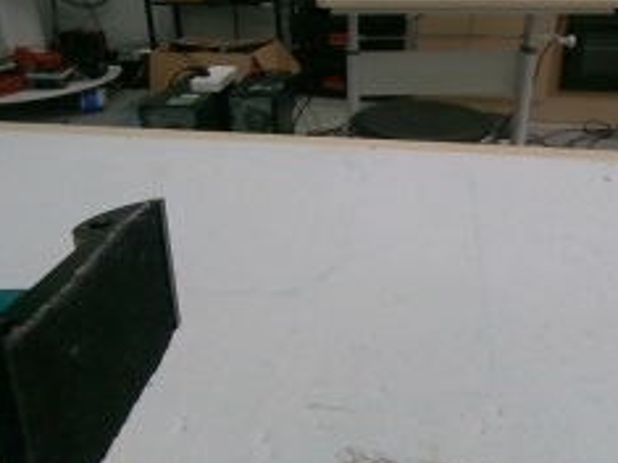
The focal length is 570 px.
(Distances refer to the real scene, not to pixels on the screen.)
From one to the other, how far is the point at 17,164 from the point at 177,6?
3.155 meters

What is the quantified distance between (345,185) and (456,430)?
206 mm

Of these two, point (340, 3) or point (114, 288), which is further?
point (340, 3)

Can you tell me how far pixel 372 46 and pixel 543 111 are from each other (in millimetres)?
868

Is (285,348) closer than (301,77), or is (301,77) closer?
(285,348)

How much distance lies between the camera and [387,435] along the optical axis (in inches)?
7.60

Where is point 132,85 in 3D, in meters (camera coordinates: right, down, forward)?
(-0.970, -0.816, 3.249)

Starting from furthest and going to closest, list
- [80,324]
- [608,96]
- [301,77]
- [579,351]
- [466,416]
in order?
1. [301,77]
2. [608,96]
3. [579,351]
4. [466,416]
5. [80,324]

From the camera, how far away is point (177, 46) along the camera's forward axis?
285.5 centimetres

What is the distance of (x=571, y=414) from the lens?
195 mm

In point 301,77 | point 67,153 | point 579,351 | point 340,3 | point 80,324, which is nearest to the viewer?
point 80,324

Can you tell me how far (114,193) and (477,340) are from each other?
25.0 centimetres

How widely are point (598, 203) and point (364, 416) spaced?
0.221 m

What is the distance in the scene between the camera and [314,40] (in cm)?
284.8

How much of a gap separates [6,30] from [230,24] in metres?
1.111

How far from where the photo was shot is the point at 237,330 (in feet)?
0.811

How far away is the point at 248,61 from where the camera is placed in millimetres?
2548

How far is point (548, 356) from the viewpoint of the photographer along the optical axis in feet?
0.726

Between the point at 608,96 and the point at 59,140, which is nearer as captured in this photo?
the point at 59,140

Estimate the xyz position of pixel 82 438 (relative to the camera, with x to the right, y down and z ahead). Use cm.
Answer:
(-2.7, 2.4, 7.2)

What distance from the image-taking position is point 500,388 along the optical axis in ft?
0.683

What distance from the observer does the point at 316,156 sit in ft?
1.386

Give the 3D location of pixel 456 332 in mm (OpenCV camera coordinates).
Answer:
(62, 42, 238)
